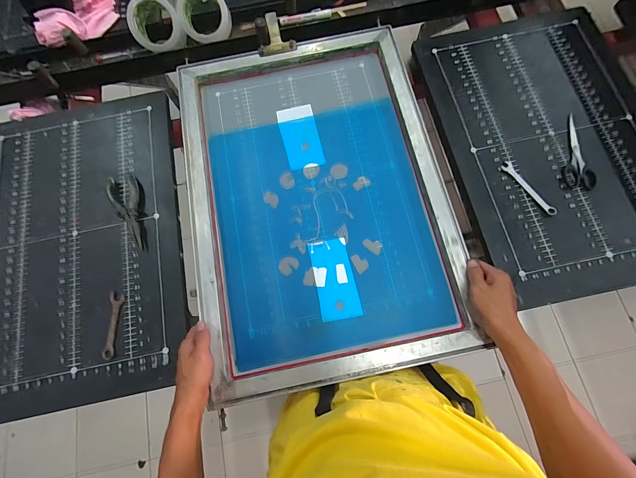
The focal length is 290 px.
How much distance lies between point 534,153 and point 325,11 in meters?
0.56

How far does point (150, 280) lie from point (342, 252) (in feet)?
1.18

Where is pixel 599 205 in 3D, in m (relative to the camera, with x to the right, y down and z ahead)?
(0.525, -0.062, 0.539)

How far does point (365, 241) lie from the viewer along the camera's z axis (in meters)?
0.53

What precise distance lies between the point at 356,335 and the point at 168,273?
0.36 meters

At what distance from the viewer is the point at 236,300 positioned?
513mm

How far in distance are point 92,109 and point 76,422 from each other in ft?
4.67

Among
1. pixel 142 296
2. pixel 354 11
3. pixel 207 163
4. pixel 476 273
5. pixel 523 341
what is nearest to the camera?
pixel 523 341

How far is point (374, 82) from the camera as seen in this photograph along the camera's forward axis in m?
0.63

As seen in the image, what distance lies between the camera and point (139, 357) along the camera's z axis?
50.0 centimetres

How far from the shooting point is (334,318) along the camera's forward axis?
0.50 metres

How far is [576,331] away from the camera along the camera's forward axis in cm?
133.1

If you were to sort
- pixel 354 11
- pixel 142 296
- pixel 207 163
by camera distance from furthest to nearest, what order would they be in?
pixel 354 11, pixel 207 163, pixel 142 296

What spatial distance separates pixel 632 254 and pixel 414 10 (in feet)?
2.22

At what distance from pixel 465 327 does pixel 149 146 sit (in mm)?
698

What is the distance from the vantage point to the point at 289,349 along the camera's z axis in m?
0.49

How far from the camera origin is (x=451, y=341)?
462 mm

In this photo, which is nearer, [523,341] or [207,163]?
[523,341]

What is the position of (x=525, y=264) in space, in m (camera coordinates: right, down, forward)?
(0.367, 0.046, 0.514)

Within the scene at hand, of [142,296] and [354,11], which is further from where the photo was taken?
[354,11]

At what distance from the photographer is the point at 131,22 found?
600mm

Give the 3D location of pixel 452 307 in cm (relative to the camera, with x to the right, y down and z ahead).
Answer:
(23.1, 11.7, 49.8)

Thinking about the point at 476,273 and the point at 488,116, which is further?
the point at 488,116
